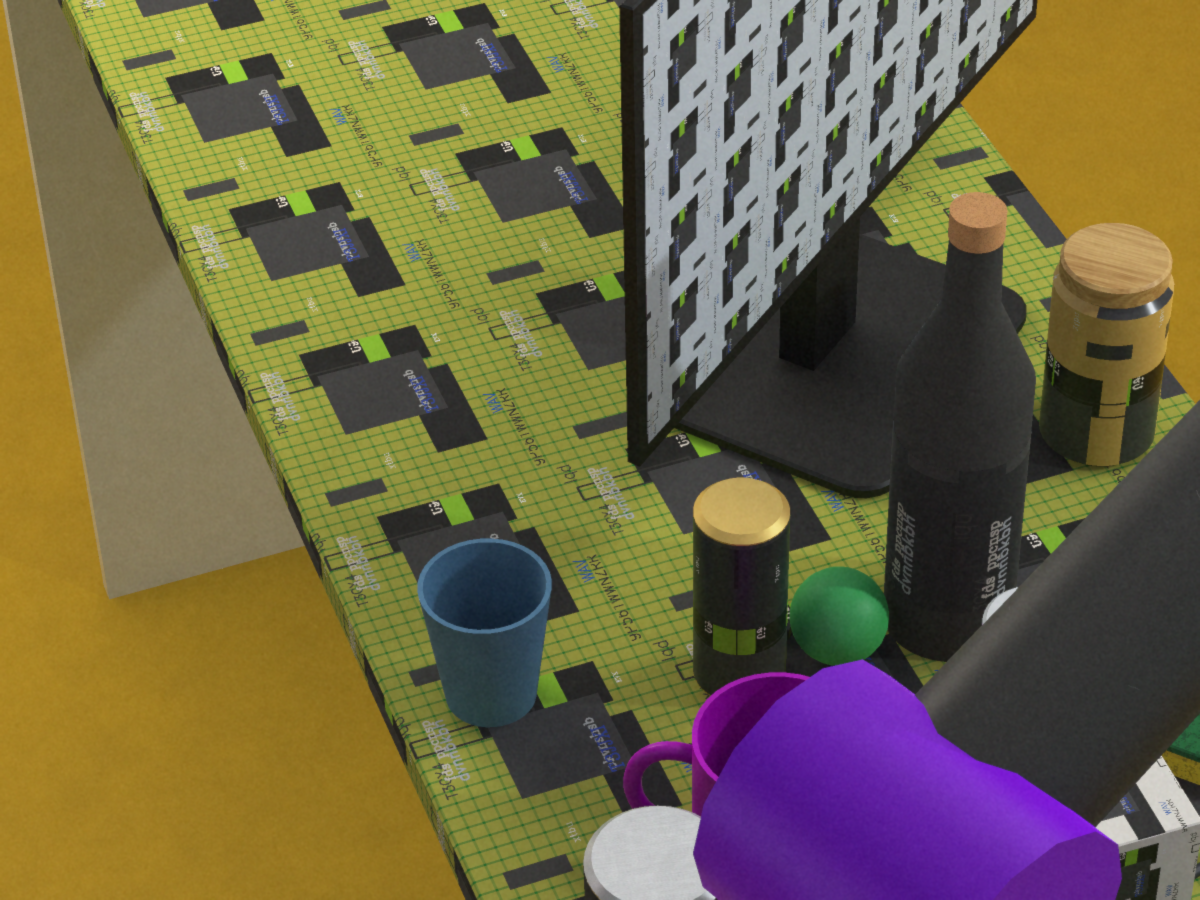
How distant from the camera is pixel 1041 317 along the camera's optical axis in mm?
2100

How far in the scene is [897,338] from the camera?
6.797ft

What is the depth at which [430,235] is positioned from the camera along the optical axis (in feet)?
7.130

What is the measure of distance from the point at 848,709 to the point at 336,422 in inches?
41.77

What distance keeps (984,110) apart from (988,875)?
2770mm

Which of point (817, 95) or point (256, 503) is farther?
point (256, 503)

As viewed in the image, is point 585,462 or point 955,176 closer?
point 585,462

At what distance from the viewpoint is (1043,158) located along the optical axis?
11.811ft

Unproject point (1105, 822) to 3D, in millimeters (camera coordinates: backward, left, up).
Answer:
(-1581, -245, -180)

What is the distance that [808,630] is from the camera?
72.68 inches

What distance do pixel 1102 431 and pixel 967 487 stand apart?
0.700 ft

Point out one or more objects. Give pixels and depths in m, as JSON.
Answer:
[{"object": "monitor", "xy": [778, 214], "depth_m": 1.883}, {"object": "bottle", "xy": [959, 447], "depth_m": 1.764}]

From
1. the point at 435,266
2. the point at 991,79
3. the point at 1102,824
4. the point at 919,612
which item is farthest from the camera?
the point at 991,79

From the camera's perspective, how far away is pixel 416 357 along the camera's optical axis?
6.832ft

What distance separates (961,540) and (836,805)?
0.834 metres

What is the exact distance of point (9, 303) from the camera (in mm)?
3451

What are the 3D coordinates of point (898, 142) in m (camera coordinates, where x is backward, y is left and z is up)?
(-2.010, -0.184, 0.189)

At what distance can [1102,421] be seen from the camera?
1.962m
